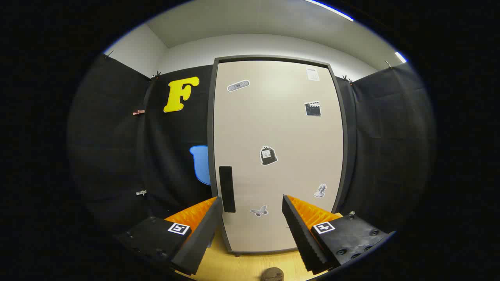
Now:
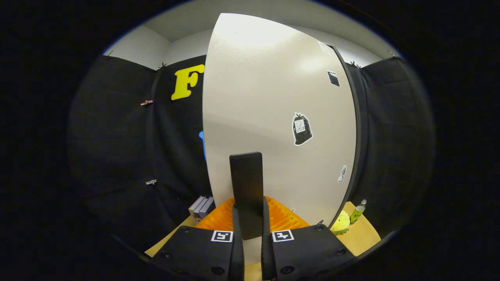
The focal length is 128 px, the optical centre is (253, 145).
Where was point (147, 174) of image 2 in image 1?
[137, 185]
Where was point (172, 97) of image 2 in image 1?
[165, 110]
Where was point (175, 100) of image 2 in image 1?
[167, 112]
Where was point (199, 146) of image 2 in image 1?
[188, 161]
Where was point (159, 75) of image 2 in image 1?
[153, 83]
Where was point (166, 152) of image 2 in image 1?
[157, 164]
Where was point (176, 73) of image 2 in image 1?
[170, 84]
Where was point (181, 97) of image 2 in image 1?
[174, 110]
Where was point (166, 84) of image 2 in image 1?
[159, 94]
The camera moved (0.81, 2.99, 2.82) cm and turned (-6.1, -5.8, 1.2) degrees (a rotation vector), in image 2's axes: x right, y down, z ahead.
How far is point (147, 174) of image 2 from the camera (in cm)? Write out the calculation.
In image 1: (137, 185)
Lens distortion: too large to triangulate
Depth ~ 64.3 cm
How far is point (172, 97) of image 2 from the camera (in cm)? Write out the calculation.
In image 1: (165, 110)
Lens distortion: too large to triangulate
Depth ~ 67.8 cm
